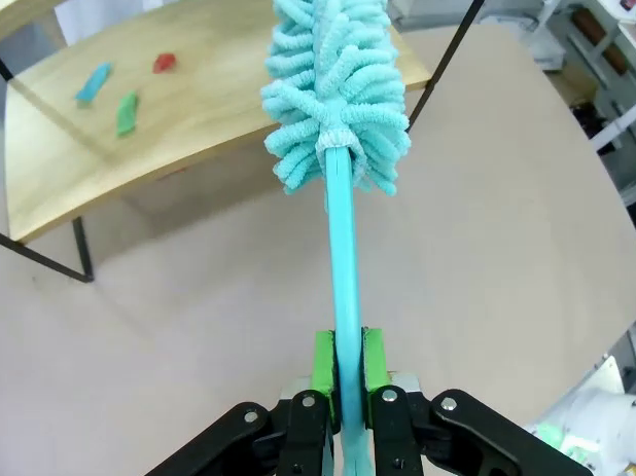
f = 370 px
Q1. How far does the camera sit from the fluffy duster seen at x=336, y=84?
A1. Approximately 0.133 metres.

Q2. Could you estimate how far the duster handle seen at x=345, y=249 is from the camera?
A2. Approximately 0.133 metres.

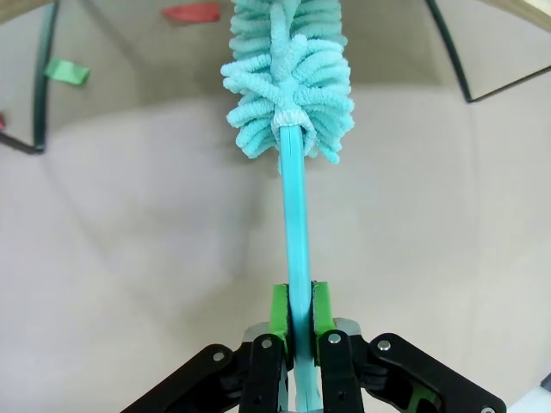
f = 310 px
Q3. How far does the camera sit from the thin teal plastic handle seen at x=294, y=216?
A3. Approximately 0.136 metres.

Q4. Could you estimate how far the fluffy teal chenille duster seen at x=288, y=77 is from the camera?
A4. Approximately 0.137 metres.

